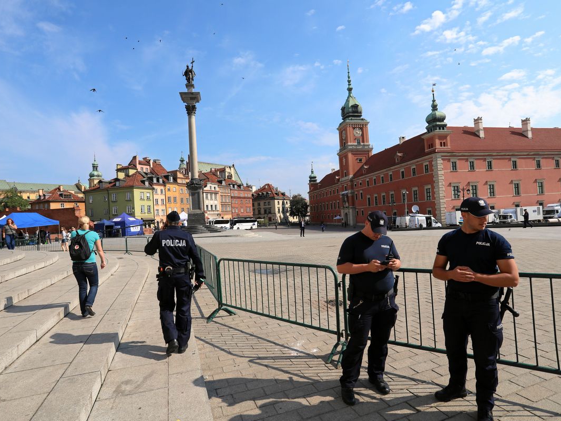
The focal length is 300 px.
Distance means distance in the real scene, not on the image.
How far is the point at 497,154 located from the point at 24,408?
55.5 meters

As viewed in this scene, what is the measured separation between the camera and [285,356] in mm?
4100

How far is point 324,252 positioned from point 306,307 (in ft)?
31.5

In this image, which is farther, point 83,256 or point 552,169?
point 552,169

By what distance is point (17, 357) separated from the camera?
3.51 m

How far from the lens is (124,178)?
60.5 metres

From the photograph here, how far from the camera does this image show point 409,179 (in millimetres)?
49550

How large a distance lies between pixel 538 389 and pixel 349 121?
68206mm

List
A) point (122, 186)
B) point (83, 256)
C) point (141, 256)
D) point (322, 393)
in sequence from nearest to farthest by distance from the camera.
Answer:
point (322, 393) < point (83, 256) < point (141, 256) < point (122, 186)

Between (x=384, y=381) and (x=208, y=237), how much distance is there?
27.6 meters

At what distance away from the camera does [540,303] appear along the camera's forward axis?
19.4 feet

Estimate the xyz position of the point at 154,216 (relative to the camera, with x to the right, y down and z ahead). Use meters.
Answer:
(-25.37, 1.23, 60.56)

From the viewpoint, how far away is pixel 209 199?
79.2 meters

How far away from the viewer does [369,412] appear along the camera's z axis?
2871 millimetres

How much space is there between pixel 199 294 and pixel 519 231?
28719mm

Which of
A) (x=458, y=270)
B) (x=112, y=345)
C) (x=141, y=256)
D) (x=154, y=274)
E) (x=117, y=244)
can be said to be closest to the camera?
(x=458, y=270)

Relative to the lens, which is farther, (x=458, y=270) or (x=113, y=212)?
(x=113, y=212)

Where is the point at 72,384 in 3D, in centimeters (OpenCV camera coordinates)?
(-204, 170, 294)

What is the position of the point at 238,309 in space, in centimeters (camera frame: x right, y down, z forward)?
(-81, 190, 585)

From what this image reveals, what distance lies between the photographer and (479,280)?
255cm

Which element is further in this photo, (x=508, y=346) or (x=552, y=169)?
(x=552, y=169)

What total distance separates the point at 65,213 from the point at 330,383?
147 ft

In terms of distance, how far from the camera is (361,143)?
68.1m
